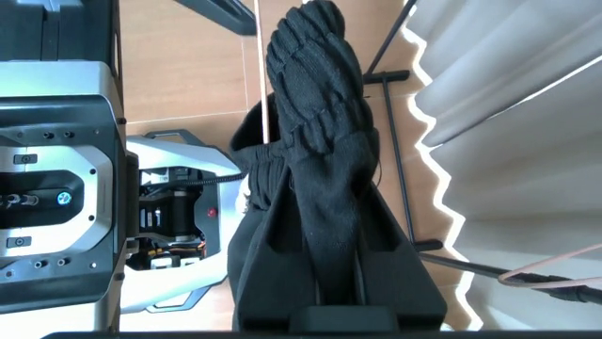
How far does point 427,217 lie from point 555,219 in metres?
0.497

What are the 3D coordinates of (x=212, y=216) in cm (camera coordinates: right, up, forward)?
(-29.0, -15.9, 100.6)

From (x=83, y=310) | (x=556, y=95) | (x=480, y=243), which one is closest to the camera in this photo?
(x=83, y=310)

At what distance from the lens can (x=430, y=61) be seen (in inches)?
46.68

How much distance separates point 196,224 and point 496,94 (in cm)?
101.7

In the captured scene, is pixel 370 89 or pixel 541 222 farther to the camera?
pixel 370 89

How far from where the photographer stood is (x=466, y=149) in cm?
109.5

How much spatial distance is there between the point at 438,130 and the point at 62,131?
4.028 ft

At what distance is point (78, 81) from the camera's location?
405 mm

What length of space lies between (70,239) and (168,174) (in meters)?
0.665

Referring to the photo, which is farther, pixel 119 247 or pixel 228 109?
pixel 228 109

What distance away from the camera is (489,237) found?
104.0 centimetres

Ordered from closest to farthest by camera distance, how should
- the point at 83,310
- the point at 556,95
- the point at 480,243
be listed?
the point at 83,310, the point at 556,95, the point at 480,243

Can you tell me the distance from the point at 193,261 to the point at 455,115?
1.067 meters

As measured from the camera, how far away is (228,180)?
39.72 inches

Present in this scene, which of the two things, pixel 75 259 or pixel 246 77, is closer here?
pixel 75 259

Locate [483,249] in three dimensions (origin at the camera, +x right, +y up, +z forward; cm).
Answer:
(66.7, -29.4, 108.8)

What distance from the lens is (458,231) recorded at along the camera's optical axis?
1.193 meters

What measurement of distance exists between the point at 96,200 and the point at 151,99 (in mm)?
1007

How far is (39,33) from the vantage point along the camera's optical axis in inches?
16.08

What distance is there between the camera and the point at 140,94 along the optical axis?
50.18 inches

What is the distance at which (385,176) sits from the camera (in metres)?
1.250

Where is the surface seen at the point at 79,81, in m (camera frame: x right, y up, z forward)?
(-0.298, 0.118, 0.406)
